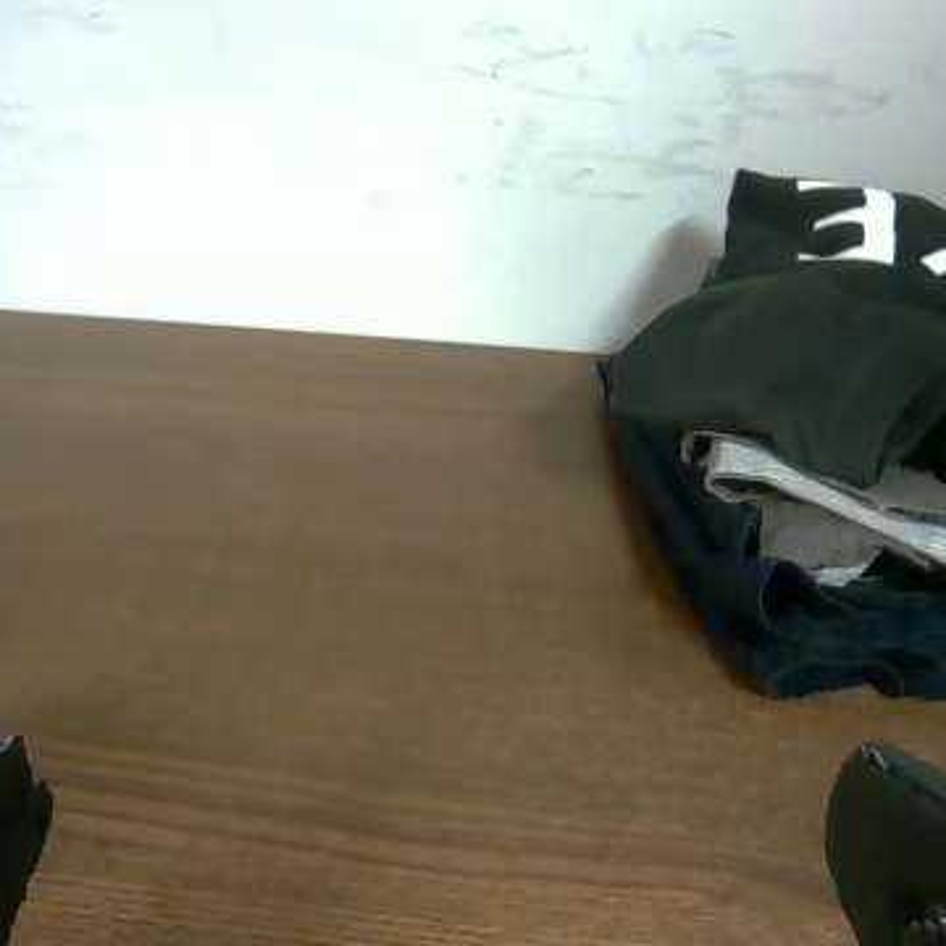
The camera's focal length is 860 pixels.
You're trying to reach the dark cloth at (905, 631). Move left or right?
right

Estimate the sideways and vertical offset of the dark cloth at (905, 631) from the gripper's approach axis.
right 18.9 cm, down 13.0 cm

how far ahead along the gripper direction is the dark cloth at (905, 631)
approximately 21.4 cm

